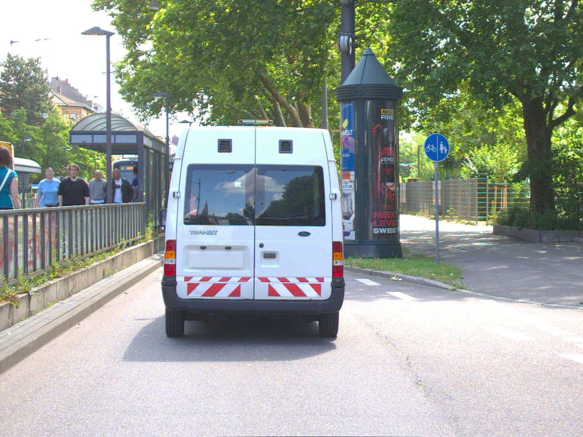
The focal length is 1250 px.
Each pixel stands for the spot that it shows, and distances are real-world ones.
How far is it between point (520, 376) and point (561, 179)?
27062mm

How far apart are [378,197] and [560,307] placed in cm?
1227

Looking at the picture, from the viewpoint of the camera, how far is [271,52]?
145 ft

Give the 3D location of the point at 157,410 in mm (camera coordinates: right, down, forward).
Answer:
(-992, 1413, 9275)

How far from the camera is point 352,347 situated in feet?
43.9

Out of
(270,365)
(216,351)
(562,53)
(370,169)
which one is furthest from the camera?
(562,53)

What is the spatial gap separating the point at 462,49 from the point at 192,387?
24.4 metres

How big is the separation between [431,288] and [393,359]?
9.95 meters

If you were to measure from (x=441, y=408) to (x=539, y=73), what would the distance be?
24918 millimetres

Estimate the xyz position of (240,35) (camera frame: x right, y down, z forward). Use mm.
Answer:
(-1624, -5766, 39582)

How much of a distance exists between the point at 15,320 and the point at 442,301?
854 cm

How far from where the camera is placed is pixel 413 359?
484 inches

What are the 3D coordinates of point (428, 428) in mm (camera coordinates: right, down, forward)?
(949, 1444, 8635)

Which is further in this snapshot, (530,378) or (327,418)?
(530,378)

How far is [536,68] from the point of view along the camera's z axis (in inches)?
1314

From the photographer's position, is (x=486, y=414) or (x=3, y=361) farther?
(x=3, y=361)

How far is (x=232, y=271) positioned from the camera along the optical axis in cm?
1266

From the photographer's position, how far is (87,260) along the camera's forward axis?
749 inches

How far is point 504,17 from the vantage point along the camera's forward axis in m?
36.1

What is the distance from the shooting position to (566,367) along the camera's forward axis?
11.8 metres

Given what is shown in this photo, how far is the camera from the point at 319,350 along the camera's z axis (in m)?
13.0

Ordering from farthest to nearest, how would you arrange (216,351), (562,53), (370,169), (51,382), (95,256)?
(562,53) → (370,169) → (95,256) → (216,351) → (51,382)

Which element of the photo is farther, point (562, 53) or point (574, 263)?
point (562, 53)
